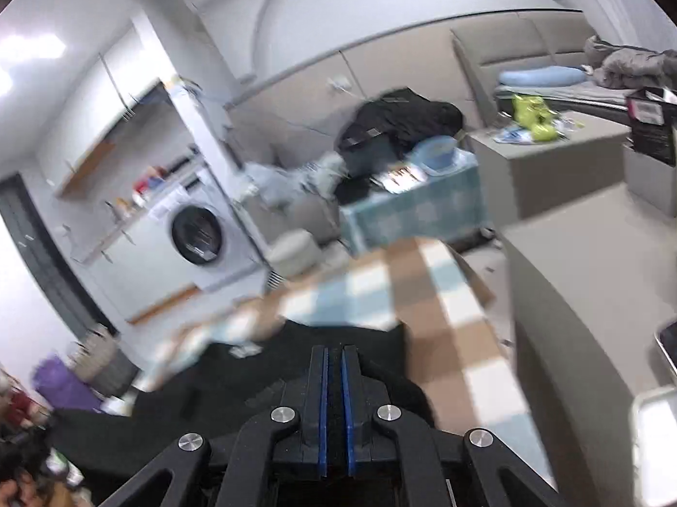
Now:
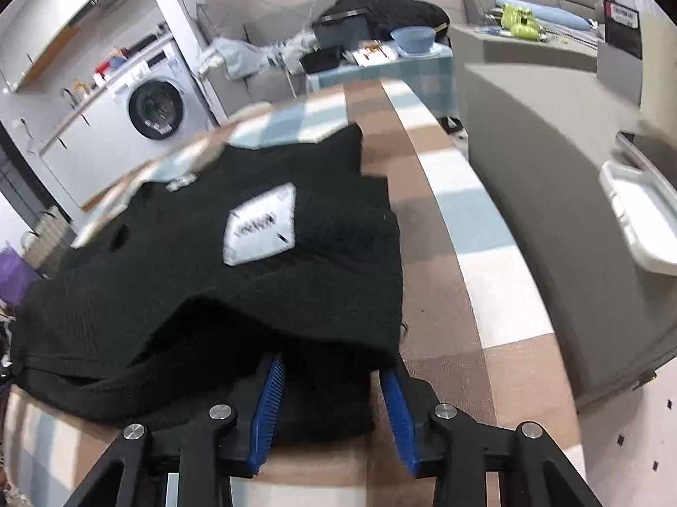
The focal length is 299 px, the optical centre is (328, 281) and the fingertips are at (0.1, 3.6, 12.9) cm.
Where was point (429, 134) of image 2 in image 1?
[474, 335]
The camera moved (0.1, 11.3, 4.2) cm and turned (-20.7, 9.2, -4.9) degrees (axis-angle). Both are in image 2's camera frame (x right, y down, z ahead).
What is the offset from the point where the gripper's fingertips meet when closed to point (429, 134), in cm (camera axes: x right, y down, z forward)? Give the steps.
Same point in image 1: (474, 335)
Lens distortion: too large to triangulate
Depth by eye ~ 28.0 cm
Right of the camera ~ 11.0 cm
Down from the camera ~ -15.9 cm
Offset = (right, down, depth) - fingertips = (11.0, -15.9, 28.0) - (0.1, 3.6, 12.9) = (10.9, -19.5, 15.1) cm
Between the fingers? no
